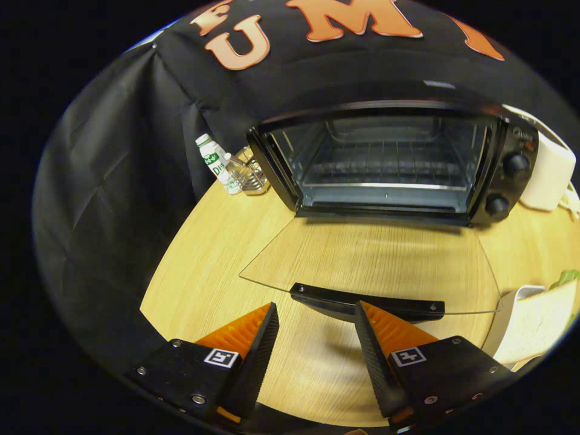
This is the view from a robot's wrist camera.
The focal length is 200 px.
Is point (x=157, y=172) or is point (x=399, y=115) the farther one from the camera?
Point (x=157, y=172) is more distant.
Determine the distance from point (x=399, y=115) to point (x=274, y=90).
Looks like 26.7 inches.
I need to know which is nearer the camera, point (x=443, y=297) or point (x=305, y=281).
Point (x=443, y=297), I think.
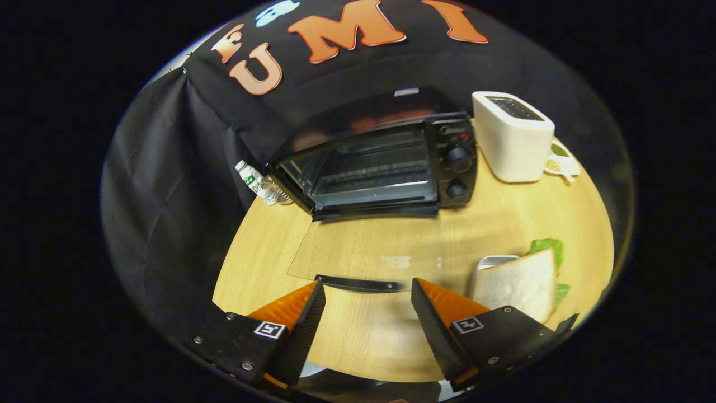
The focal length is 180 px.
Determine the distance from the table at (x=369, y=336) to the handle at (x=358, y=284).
Looks like 4.1 inches.
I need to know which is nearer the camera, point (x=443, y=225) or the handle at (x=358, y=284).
The handle at (x=358, y=284), I think.
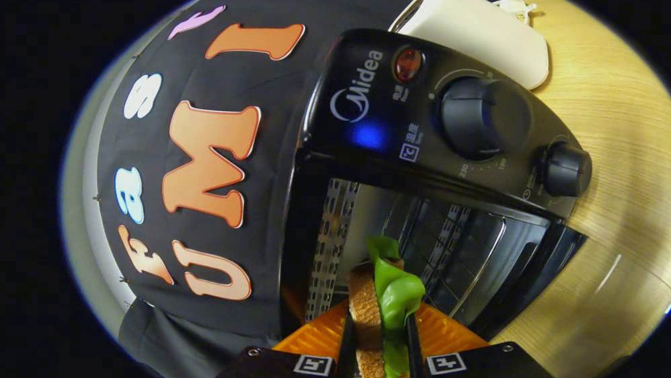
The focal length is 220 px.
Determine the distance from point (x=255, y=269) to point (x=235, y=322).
Looks like 17.2 inches.
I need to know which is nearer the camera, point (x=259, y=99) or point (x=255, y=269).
Point (x=259, y=99), I think.
